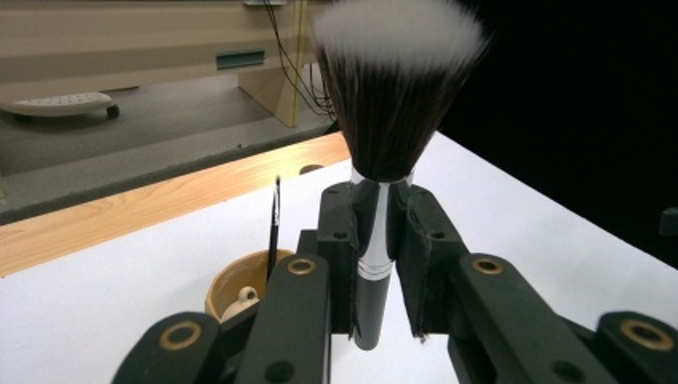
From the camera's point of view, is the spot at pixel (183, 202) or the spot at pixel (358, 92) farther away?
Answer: The spot at pixel (183, 202).
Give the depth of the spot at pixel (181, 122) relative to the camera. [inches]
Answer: 67.2 inches.
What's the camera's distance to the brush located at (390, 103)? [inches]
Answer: 2.6 inches.
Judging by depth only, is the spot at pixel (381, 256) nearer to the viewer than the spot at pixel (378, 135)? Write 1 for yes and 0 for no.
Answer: 0
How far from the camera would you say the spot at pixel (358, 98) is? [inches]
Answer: 2.7 inches.
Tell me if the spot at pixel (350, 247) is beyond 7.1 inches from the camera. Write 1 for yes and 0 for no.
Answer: 0
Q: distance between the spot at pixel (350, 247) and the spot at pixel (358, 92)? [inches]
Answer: 1.3 inches.
